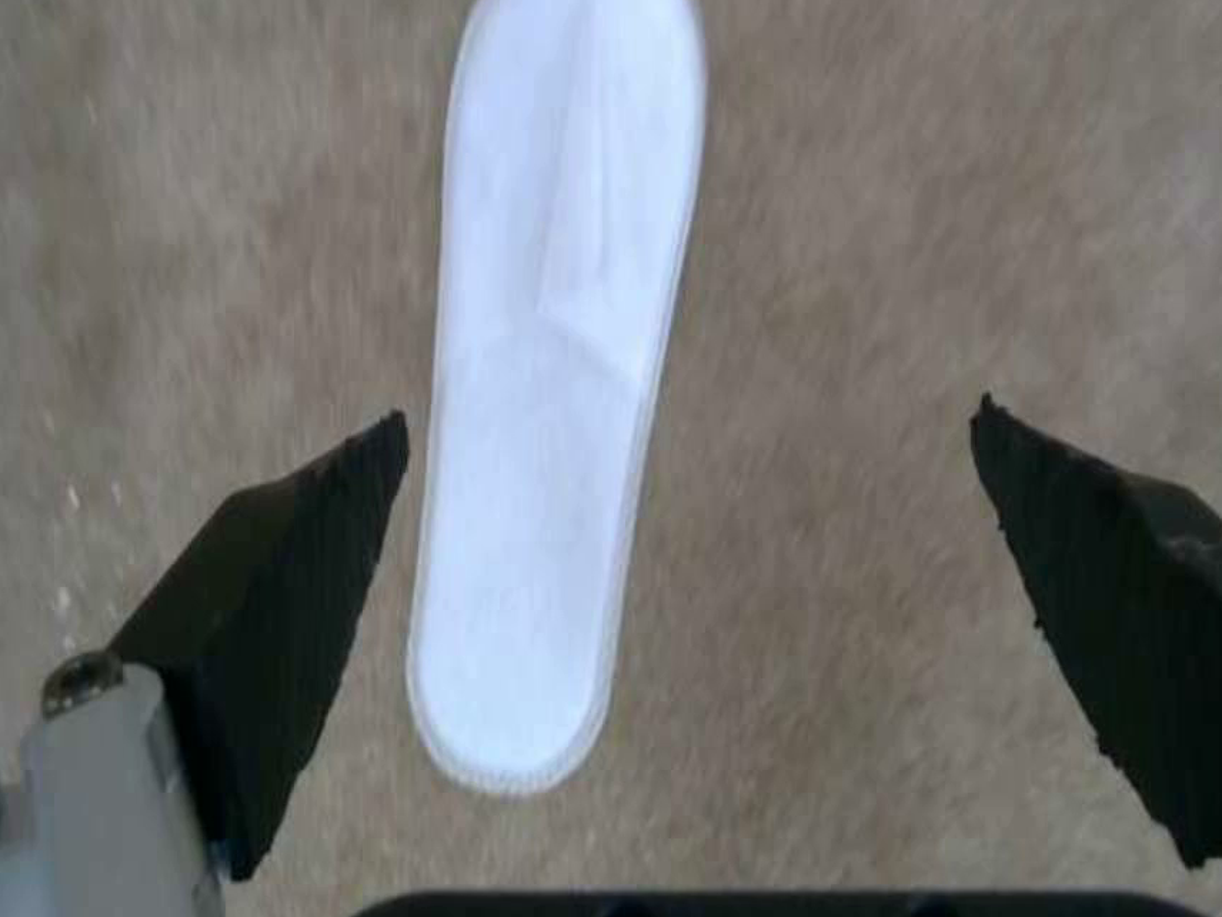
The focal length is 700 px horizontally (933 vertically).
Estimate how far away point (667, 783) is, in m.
0.27
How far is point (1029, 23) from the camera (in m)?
0.28
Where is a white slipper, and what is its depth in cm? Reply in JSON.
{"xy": [577, 90], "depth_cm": 28.6}
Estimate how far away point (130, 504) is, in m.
0.31
